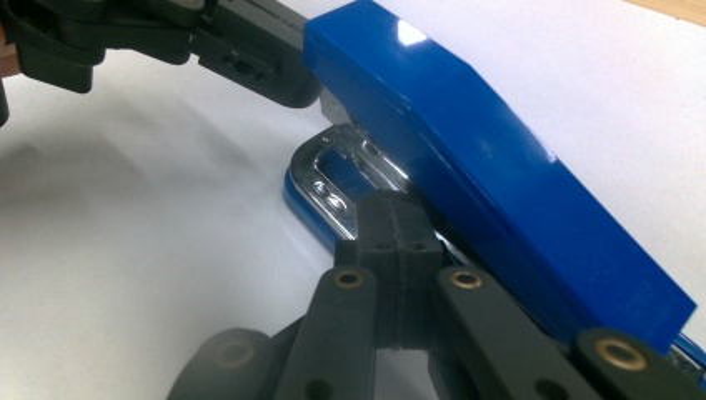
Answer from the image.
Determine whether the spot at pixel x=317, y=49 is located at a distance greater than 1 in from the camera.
Yep.

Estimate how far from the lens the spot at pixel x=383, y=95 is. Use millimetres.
Looks like 83 mm.

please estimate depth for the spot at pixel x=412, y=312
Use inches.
2.5 in, roughly.

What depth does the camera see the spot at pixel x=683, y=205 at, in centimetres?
About 12.8 cm from the camera.

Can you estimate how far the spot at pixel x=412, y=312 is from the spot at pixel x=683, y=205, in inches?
That's roughly 5.0 in.

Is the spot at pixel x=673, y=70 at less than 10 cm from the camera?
Nope.

